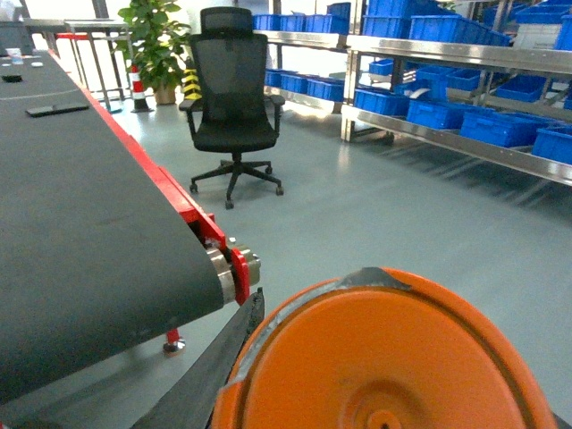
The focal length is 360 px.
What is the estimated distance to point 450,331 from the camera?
80mm

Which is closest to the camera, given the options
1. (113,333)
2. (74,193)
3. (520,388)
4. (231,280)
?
(520,388)

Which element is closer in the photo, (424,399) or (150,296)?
(424,399)

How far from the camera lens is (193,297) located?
0.465m

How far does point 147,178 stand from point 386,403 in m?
0.723

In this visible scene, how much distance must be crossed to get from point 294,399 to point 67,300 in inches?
17.04

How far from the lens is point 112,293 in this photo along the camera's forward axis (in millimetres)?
432

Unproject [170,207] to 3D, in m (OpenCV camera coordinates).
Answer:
(-0.206, -0.025, 0.609)

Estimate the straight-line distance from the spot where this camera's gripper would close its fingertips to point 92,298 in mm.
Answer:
409

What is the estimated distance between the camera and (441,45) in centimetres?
232.9

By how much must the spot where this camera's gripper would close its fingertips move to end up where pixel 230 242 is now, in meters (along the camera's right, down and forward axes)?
(-0.102, 0.007, 0.441)

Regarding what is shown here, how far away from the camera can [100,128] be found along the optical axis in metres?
1.006

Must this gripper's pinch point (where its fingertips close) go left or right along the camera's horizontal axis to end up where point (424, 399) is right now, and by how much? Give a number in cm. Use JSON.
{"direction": "right", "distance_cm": 2.0}

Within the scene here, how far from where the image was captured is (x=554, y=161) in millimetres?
2057

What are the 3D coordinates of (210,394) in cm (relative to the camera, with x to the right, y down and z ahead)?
(-1.4, 3.0, 6.3)

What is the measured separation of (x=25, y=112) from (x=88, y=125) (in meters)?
0.291

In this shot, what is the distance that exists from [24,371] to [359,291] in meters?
0.441

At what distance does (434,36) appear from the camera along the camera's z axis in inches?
93.08

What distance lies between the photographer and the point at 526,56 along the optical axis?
6.504ft

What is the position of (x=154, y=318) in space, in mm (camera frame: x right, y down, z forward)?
(-169, 118, 441)

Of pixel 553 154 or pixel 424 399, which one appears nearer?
pixel 424 399

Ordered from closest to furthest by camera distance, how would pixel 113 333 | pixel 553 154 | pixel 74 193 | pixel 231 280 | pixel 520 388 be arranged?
pixel 520 388, pixel 113 333, pixel 231 280, pixel 74 193, pixel 553 154

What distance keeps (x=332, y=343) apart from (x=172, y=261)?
17.40 inches

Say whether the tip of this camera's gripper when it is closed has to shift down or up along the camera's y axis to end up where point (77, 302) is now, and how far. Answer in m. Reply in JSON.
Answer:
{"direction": "down", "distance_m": 0.070}

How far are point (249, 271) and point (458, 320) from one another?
1.440ft

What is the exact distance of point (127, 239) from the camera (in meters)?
0.525

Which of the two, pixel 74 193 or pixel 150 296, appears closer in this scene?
pixel 150 296
